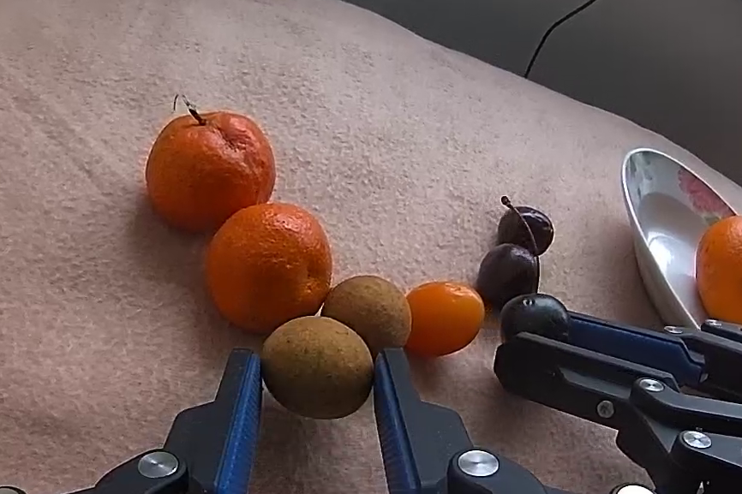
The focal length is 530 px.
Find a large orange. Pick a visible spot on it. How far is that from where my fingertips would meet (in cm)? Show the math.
Where the fingertips would meet: pixel (316, 366), depth ≈ 13.1 cm
Large orange: pixel (211, 164), depth ≈ 15.1 cm
Ahead = object depth - fingertip depth = 15.1 - 13.1 = 2.0 cm
Right of the fingertips ≈ -3.1 cm
Down from the fingertips ≈ -5.4 cm
Total distance = √(ahead² + right² + down²) = √(2.0² + (-3.1)² + (-5.4)²) = 6.5 cm
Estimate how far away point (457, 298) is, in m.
0.157
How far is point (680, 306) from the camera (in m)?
0.184
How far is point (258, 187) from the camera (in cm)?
15.9
